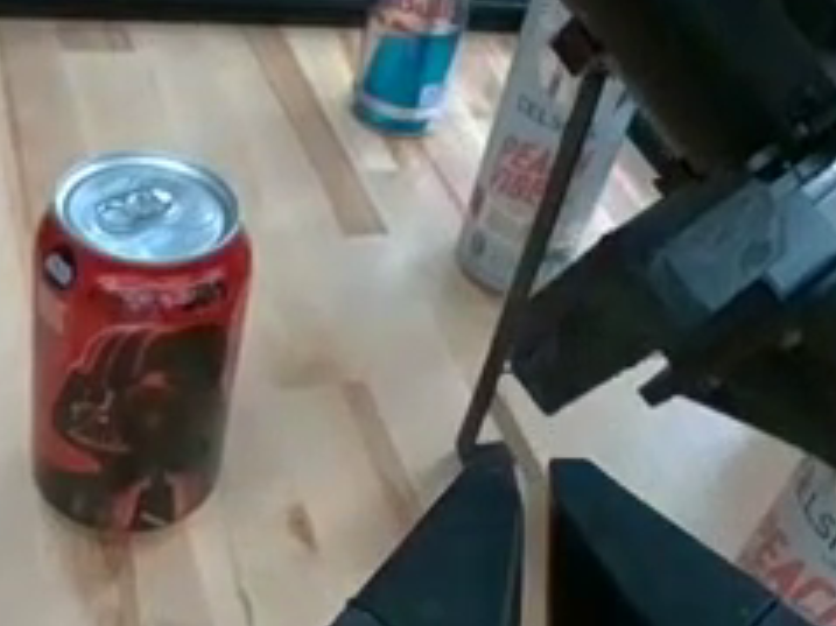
Query: To approach the blue-topped can @ column 390, row 92 from the side facing the red can @ column 141, row 239, do I come in from the left or right, in the camera view?
Result: left
Query: If the arm adds an item to the right end of the row formed by the red can @ column 141, row 239 and the blue-topped can @ column 390, row 92, which one does it go next to, the blue-topped can @ column 390, row 92 or the red can @ column 141, row 239?
Result: the blue-topped can
Query: If the camera may only move in a straight line, which of the red can @ column 141, row 239 or the blue-topped can @ column 390, row 92 is the longer trip to bump?
Result: the blue-topped can
